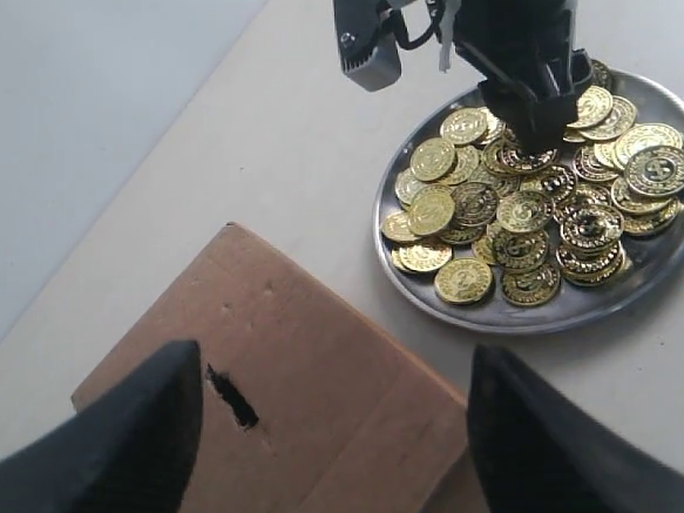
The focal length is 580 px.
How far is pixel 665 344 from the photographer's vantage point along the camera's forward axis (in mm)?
294

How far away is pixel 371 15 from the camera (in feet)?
0.930

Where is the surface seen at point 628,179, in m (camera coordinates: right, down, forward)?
(0.164, -0.045, 0.334)

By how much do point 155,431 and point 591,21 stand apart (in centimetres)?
44.0

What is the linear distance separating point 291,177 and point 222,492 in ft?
0.997

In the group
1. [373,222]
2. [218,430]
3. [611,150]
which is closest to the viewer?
[218,430]

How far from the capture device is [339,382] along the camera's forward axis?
0.244 m

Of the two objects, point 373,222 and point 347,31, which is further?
point 373,222

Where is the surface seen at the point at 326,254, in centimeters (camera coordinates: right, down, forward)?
(-1.1, -0.2, 43.3)

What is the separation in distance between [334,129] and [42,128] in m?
0.286

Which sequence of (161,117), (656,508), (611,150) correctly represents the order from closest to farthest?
(656,508) < (611,150) < (161,117)

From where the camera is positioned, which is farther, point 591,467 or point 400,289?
point 400,289

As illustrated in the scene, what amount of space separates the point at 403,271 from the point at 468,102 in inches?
5.64

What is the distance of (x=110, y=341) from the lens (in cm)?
50.4

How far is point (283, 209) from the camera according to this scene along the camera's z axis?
48.4 cm

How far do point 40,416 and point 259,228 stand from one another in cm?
24.5

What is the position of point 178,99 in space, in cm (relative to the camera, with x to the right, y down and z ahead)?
(-18.4, -17.8, 64.5)

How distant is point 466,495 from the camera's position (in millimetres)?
216

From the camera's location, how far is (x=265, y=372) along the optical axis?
0.871 feet

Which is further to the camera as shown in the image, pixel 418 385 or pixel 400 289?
pixel 400 289

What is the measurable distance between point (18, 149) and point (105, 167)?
86mm

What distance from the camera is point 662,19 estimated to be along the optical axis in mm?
393

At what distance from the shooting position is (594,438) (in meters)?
0.084
